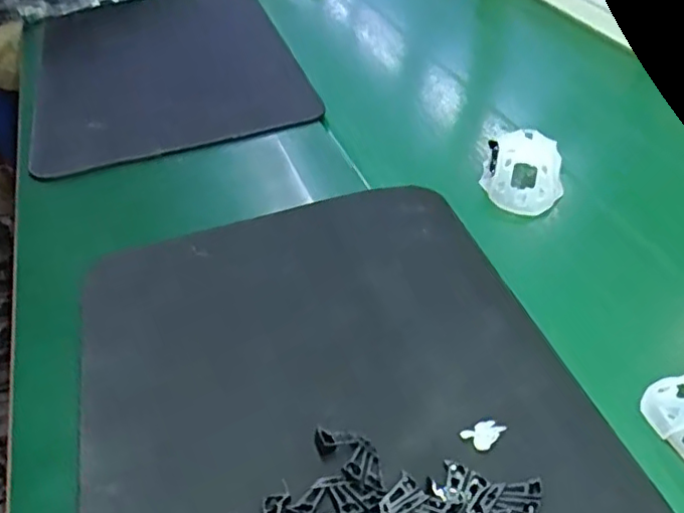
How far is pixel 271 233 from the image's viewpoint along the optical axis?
495 mm

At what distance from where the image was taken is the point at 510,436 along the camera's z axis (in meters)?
0.354

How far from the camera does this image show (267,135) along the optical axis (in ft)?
2.072

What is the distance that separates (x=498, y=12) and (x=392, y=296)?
2.939 ft

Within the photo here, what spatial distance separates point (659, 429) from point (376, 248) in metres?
0.218

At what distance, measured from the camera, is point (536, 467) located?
13.30 inches

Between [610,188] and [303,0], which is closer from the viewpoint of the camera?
[303,0]

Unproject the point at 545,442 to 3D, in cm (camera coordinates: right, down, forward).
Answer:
(11.5, 10.5, 35.0)

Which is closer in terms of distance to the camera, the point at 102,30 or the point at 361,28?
the point at 102,30

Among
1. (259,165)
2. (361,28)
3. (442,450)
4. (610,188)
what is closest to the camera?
(442,450)

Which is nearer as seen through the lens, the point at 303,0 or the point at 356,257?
the point at 356,257

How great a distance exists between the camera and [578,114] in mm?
1287

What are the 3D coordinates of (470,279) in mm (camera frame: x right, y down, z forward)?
(95, 17, 460)

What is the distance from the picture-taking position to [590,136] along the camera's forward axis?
1313 mm

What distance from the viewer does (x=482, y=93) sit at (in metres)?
1.256

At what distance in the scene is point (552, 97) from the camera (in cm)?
126.2

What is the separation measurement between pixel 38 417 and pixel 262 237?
0.201 metres

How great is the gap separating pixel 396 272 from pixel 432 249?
4.3 cm

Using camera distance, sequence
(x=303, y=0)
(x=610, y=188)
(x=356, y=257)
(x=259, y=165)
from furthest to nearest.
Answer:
(x=610, y=188) → (x=303, y=0) → (x=259, y=165) → (x=356, y=257)

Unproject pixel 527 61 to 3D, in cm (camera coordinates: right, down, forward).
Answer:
(36.4, -38.1, 121.3)

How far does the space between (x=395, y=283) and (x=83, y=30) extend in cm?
69.4

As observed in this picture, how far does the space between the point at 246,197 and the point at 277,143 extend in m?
0.063

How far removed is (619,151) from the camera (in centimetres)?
132.4
